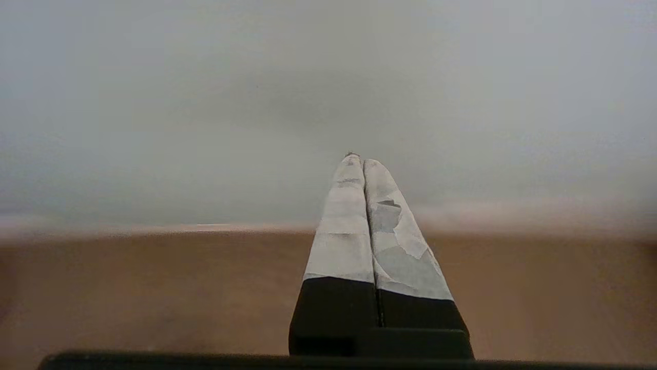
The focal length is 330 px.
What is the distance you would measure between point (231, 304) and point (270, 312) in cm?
10.6

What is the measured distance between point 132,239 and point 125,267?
74 millimetres

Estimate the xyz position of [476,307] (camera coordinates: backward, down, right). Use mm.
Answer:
(-1006, 370, 446)

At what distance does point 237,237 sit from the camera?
0.926m

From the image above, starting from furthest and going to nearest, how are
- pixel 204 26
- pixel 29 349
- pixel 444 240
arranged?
pixel 444 240 → pixel 29 349 → pixel 204 26

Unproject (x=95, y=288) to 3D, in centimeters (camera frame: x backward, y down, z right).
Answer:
(-81.5, 25.4, -58.7)

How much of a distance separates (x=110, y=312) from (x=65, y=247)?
0.200 m

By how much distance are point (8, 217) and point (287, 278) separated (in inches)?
26.42

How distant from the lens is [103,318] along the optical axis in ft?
2.628

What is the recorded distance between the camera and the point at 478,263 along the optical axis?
106.0 cm

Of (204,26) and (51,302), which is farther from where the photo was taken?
(51,302)

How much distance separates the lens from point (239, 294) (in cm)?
88.9

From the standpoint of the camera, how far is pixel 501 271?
40.30 inches

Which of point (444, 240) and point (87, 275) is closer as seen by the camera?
point (87, 275)

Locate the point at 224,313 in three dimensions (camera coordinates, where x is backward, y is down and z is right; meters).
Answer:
(-0.867, 0.335, -0.279)

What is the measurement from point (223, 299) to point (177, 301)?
0.113m

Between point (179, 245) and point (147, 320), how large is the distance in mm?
196

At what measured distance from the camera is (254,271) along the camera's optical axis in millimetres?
915

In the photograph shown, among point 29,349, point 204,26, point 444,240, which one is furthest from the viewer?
point 444,240

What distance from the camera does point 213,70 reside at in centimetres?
29.7

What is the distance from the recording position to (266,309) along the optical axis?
35.20 inches

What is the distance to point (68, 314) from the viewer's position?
0.787m
